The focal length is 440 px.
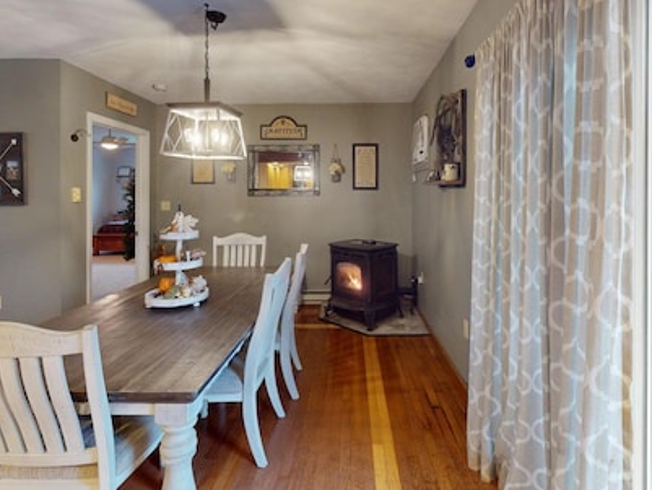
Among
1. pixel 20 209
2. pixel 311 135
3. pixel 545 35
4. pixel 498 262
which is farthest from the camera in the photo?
pixel 311 135

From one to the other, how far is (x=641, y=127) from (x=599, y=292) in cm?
51

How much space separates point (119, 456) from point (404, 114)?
4.70 metres

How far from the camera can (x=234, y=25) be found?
9.89ft

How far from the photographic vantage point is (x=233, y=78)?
14.1 feet

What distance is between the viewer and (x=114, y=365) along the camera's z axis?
1580 mm

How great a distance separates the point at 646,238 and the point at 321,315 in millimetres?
3785

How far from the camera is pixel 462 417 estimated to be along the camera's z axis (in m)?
2.54

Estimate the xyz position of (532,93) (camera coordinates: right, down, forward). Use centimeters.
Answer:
(78, -57, 160)

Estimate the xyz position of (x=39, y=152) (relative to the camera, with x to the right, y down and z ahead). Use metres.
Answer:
(-2.42, -0.79, 3.86)

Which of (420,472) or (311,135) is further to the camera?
(311,135)

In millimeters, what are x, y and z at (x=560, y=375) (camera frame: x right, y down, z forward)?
(775, 428, 1409)

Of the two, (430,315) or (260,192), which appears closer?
(430,315)

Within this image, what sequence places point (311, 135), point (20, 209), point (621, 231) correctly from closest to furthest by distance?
point (621, 231) < point (20, 209) < point (311, 135)

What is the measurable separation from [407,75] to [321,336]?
2.61 metres

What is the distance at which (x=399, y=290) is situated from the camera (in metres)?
4.81

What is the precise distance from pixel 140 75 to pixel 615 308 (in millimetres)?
4352

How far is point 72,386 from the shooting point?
139 centimetres

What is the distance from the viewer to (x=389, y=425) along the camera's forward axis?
2468mm

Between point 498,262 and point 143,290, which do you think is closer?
point 498,262

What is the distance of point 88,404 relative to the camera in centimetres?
136

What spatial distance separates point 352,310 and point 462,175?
2.06 meters

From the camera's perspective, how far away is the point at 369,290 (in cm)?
433
